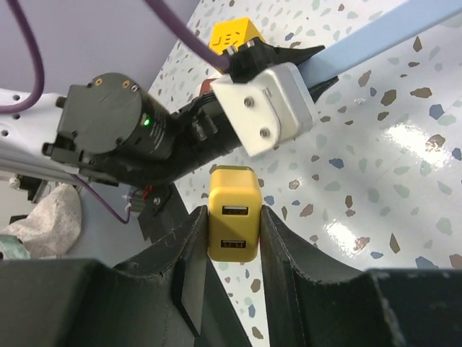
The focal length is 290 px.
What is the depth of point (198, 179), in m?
0.504
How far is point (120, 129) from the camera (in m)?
0.177
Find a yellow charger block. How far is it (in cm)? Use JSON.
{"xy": [236, 32], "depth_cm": 37.7}
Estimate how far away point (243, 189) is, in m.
0.133
